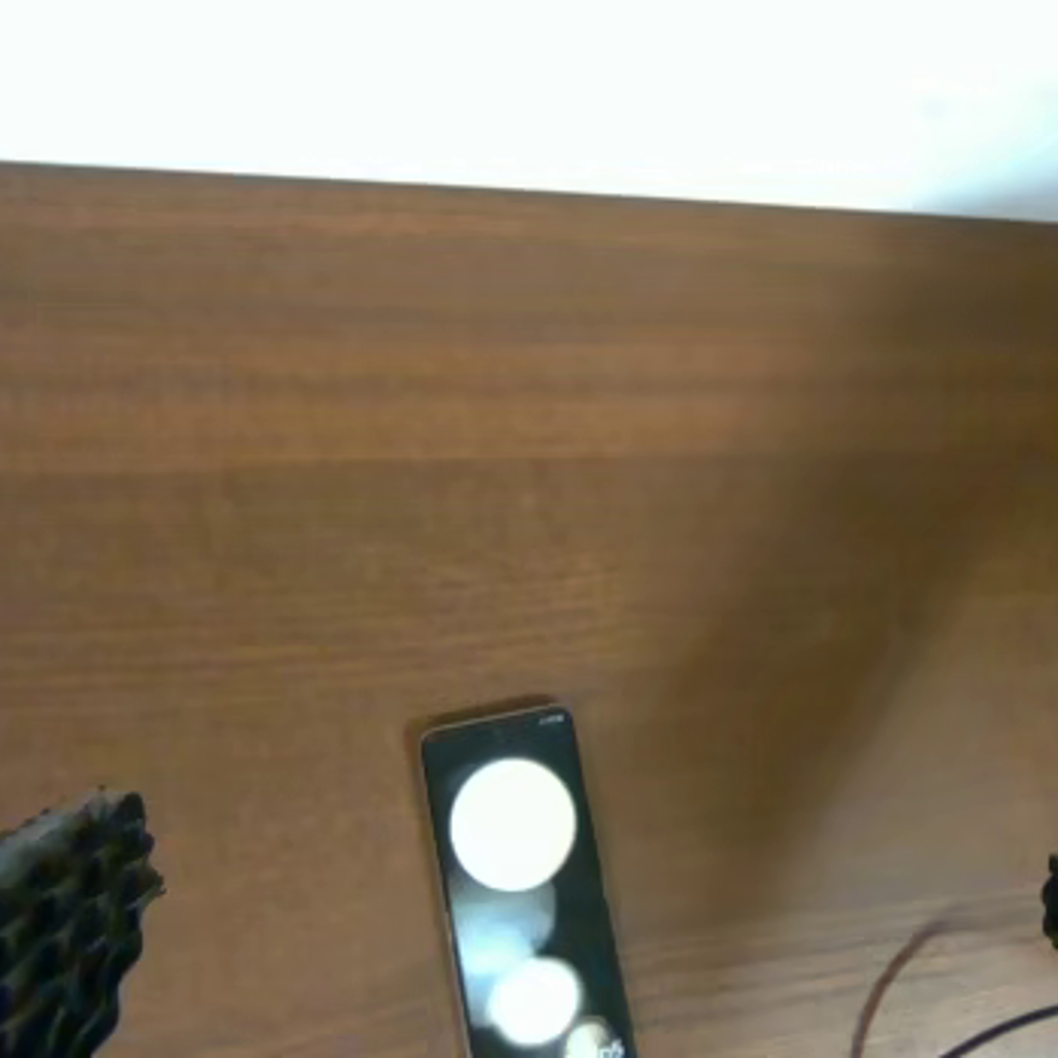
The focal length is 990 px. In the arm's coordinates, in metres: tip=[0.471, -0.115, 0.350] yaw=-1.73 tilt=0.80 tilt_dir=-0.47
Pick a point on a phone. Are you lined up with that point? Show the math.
Phone: pixel (532, 935)
Going straight down, the gripper lands at: (374, 823)
Gap right in the picture ≈ 0.070 m
Gap up in the picture ≈ -0.045 m
Picture right, in the arm's axes = (cos(yaw), sin(yaw)) = (cos(-1.73), sin(-1.73)) = (-0.159, -0.987)
Picture up, in the arm's axes = (-sin(yaw), cos(yaw)) = (0.987, -0.159)
Move = gap right * picture right + gap up * picture up = 0.070 * (-0.159, -0.987) + (-0.045) * (0.987, -0.159) = (-0.056, -0.062) m
Target = tip + move = (0.471, -0.115) + (-0.056, -0.062) = (0.415, -0.177) m
Distance to move = sqrt((-0.056)^2 + (-0.062)^2) = 0.084 m
Lined up (within 0.02 m)? 0.084 >= 0.02, so no
